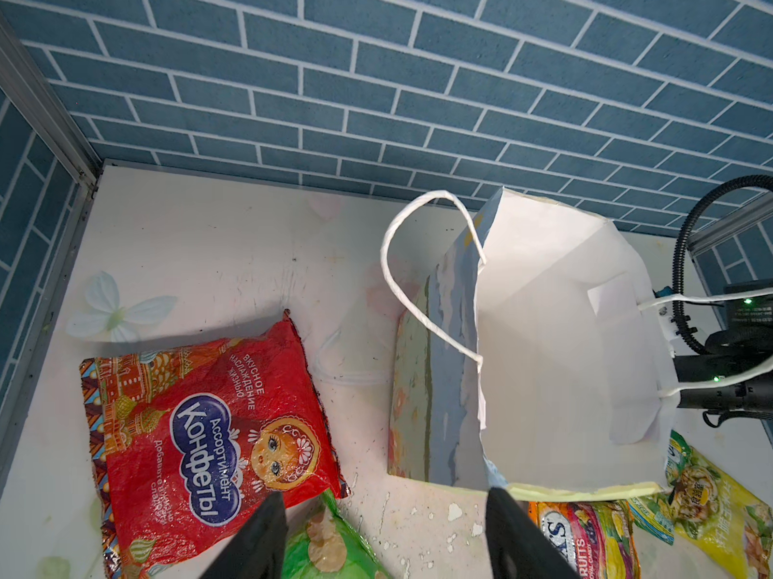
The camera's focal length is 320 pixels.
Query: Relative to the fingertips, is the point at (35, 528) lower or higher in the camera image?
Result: lower
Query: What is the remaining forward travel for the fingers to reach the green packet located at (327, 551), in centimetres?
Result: 13.2 cm
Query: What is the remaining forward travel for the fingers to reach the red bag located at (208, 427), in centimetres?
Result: 19.2 cm
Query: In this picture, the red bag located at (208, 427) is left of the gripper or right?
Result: left
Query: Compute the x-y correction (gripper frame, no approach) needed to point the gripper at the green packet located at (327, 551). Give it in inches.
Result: left: 2.4 in; down: 10.7 in
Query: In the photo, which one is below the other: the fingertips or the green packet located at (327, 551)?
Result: the green packet located at (327, 551)
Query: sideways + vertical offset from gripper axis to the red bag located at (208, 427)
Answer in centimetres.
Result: left: 18.7 cm; down: 16.9 cm
